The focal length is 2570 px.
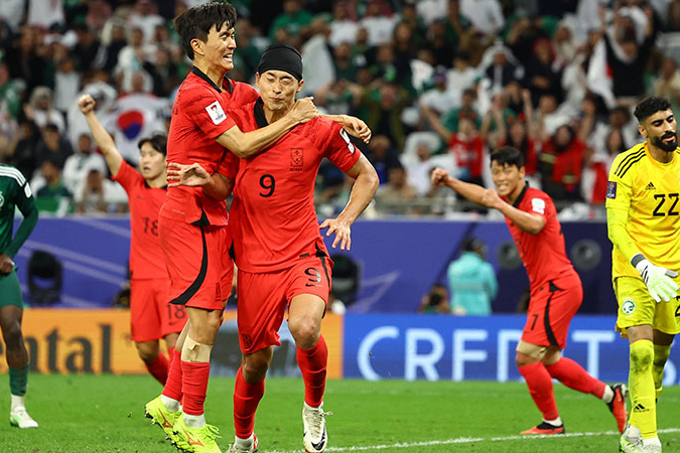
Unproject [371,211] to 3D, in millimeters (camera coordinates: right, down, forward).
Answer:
(458, -214, 37748)

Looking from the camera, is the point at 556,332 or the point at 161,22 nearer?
the point at 556,332

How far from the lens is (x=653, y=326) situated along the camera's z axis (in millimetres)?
19194

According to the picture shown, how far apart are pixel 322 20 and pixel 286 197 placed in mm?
29690

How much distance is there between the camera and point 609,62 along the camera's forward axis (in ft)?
136

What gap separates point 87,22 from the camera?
156 feet

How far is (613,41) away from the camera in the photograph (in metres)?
41.6

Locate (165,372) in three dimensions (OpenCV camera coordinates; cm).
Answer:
(-169, 142, 2492)

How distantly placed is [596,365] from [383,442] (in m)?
13.6

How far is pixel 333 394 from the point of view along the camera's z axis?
3099cm

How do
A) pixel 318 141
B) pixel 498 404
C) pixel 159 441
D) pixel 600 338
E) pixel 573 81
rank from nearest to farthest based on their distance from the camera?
pixel 318 141 < pixel 159 441 < pixel 498 404 < pixel 600 338 < pixel 573 81

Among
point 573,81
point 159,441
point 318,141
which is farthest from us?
point 573,81

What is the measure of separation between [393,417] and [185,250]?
32.4 ft

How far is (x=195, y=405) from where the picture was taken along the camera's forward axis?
15.8 m

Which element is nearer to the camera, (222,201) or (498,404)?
(222,201)

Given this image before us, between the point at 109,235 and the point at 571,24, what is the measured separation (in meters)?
9.84

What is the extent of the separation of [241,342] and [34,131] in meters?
27.4

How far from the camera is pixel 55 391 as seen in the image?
30.2m

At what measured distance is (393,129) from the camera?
137 feet

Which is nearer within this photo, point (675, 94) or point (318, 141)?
point (318, 141)

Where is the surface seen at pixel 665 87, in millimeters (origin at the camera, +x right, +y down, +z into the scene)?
(5103, -2188, 40313)

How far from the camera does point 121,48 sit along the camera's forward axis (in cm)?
4535

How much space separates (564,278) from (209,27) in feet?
24.7
